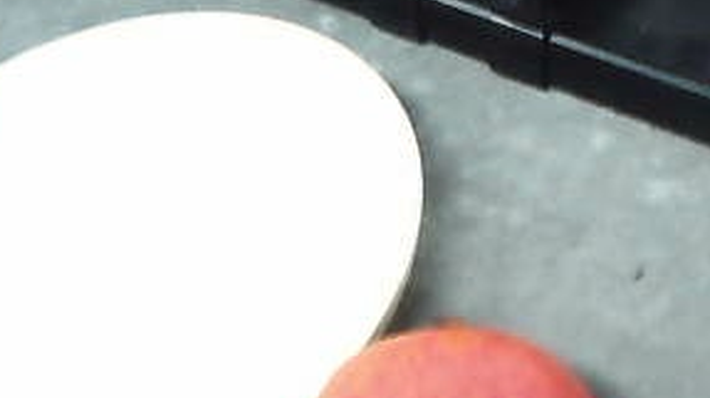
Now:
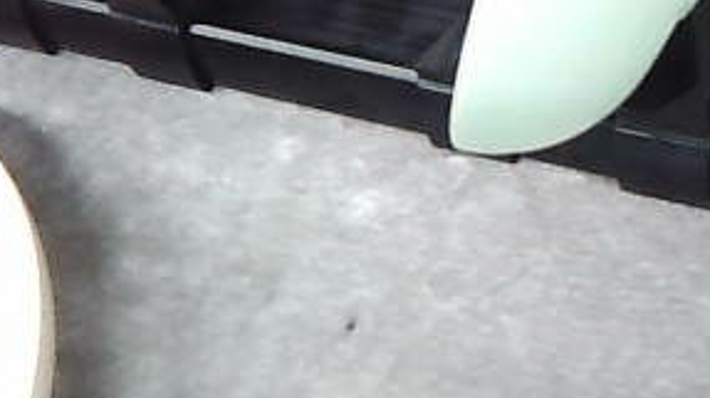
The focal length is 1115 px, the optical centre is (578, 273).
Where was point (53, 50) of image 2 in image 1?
[422, 40]
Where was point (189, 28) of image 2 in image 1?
[550, 37]
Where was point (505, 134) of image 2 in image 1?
out of view
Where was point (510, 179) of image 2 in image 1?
out of view
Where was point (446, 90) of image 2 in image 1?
out of view
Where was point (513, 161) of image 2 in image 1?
out of view
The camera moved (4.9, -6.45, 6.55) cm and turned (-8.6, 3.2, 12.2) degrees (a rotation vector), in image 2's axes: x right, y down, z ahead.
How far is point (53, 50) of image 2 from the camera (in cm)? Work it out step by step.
Match in image 1: (422, 40)
Lens distortion: small
With the camera's turn undone = (422, 40) rotated by (8.6, -3.2, -12.2) degrees = (284, -96)
Parallax in x = 284 - 53 = 231 px
Pixels from centre = 284 - 578 = -294 px
Depth = (focal length × move right - pixels from centre × move ahead) / parallax = (1115 × 4.9 - (-294) × 6.55) / 231 = (5463.5 - (-1925.7)) / 231 = 7389.2 / 231 = 32.0 cm
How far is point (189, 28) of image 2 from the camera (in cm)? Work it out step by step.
Match in image 1: (550, 37)
Lens distortion: small
With the camera's turn undone = (550, 37) rotated by (8.6, -3.2, -12.2) degrees = (415, -126)
Parallax in x = 415 - 189 = 226 px
Pixels from centre = 415 - 578 = -163 px
Depth = (focal length × move right - pixels from centre × move ahead) / parallax = (1115 × 4.9 - (-163) × 6.55) / 226 = (5463.5 - (-1067.65)) / 226 = 6531.15 / 226 = 28.9 cm
